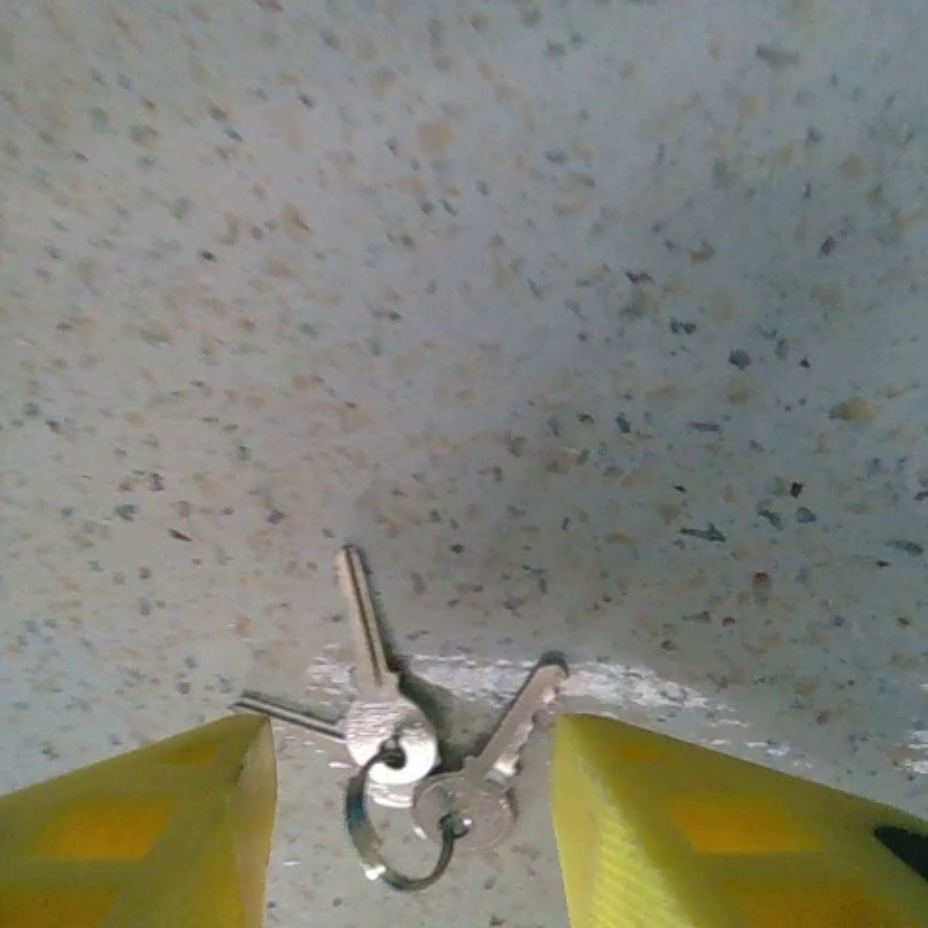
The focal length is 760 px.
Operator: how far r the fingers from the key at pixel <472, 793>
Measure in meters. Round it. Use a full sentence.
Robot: The key at pixel <472, 793> lies roughly 0.04 m from the fingertips.
